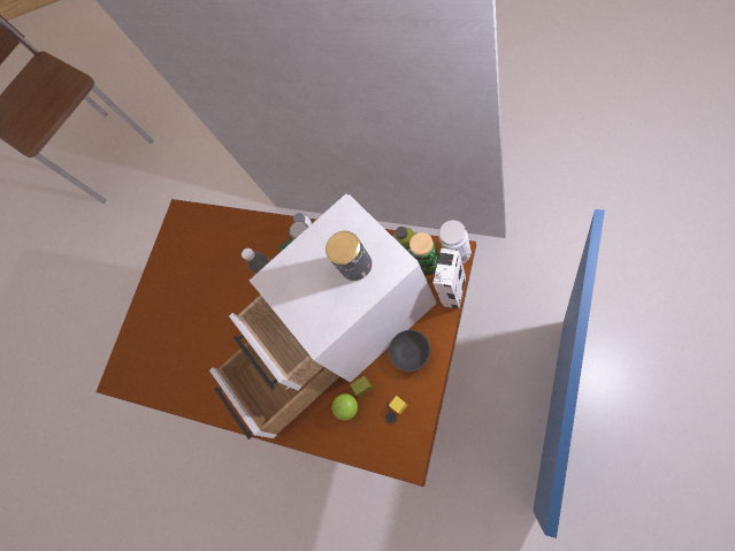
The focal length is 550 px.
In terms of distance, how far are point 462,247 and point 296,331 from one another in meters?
0.467

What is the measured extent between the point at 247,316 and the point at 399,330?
37.9 cm

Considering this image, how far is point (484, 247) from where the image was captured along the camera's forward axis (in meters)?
2.162

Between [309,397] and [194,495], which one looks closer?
[309,397]

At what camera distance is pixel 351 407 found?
1354 mm

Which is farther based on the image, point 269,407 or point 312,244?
point 269,407

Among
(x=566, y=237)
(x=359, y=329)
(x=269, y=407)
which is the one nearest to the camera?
(x=359, y=329)

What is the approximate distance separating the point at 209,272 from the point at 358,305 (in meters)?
0.651

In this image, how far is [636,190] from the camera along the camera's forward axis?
2090mm

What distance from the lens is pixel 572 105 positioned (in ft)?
7.480

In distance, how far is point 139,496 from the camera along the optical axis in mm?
2165

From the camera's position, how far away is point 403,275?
1.189m

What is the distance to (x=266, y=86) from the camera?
1.585 meters

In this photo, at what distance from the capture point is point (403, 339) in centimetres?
142.2

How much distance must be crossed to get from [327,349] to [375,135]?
77.8 cm

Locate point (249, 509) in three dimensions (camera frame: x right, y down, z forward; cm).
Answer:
(-43.8, 86.4, 204.2)

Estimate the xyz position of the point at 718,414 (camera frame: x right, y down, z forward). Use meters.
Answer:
(1.125, 0.446, 1.772)
